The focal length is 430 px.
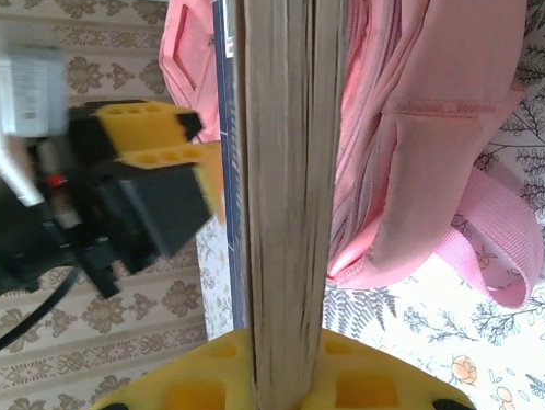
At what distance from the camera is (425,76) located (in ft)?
0.59

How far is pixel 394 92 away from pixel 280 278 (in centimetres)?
15.0

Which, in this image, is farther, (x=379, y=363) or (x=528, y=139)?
(x=528, y=139)

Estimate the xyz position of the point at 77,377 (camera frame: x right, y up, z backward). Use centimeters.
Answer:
(-32.9, -29.0, -72.6)

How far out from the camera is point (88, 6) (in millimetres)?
766

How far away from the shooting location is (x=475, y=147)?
195mm

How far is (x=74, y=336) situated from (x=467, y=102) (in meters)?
0.74

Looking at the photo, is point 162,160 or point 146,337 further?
point 146,337

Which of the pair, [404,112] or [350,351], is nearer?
[350,351]

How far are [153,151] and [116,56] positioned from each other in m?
0.65

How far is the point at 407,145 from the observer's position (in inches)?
7.27

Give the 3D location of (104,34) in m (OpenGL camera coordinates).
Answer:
(-0.311, 0.316, -0.776)

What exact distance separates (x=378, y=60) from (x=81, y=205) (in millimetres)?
156

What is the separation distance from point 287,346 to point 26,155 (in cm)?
18.3

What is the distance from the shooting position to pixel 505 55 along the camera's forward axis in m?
0.18

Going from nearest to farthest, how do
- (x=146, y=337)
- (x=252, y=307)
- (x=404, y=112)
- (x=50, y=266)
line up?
(x=252, y=307), (x=404, y=112), (x=50, y=266), (x=146, y=337)

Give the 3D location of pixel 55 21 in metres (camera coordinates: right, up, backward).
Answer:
(-0.386, 0.326, -0.741)

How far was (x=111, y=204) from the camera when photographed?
20.5cm

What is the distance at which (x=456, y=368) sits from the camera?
26.3cm

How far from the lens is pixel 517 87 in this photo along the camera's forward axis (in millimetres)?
208

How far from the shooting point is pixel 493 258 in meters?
0.23

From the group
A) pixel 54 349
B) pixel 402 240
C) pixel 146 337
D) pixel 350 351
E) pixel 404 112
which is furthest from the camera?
pixel 146 337

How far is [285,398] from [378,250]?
15.3cm
